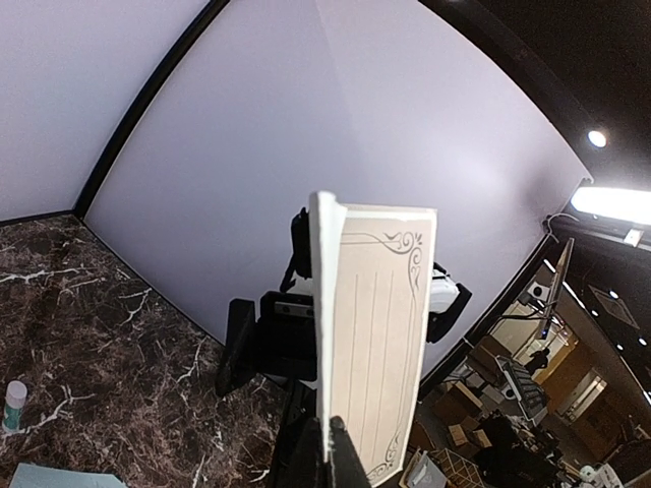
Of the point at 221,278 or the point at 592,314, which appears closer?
the point at 221,278

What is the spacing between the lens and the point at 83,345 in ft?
1.564

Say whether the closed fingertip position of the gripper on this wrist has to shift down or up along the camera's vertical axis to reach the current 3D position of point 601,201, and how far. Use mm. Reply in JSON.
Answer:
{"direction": "up", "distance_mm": 139}

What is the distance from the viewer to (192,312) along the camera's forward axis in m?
0.843

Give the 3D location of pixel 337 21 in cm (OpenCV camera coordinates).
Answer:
(4.7, -52.5, 70.4)

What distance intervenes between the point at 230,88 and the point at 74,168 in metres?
0.426

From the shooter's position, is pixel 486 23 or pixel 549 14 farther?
pixel 486 23

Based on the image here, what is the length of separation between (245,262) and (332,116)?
0.393 m

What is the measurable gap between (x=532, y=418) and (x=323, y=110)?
0.845 meters

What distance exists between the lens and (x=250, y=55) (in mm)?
732

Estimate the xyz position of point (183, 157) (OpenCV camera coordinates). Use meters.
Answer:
(-0.321, -0.213, 0.781)

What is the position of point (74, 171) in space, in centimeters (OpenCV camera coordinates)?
(-59.2, -18.1, 69.9)

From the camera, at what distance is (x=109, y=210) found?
815 mm

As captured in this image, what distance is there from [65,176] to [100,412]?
1.860ft

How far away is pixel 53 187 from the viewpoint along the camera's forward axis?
650 millimetres

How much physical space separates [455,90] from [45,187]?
972 mm

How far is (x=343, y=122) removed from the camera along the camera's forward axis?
2.454 feet

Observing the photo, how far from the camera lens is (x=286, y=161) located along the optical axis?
0.770 m

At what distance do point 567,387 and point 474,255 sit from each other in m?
5.880

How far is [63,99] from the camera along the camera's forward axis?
51.6 centimetres

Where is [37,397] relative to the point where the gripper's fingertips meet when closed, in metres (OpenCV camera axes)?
(-0.381, 0.151, 0.242)

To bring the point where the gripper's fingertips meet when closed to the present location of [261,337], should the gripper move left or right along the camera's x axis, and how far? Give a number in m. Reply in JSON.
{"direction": "left", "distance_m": 0.048}

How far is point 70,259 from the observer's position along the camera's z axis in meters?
0.612

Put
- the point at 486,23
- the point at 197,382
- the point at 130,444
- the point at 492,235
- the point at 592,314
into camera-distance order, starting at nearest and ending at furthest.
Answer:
the point at 130,444 < the point at 197,382 < the point at 492,235 < the point at 486,23 < the point at 592,314

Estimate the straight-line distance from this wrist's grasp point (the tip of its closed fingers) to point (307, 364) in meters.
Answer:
0.181

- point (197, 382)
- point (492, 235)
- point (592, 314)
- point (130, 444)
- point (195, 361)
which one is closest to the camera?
point (130, 444)

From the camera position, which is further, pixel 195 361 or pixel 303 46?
pixel 303 46
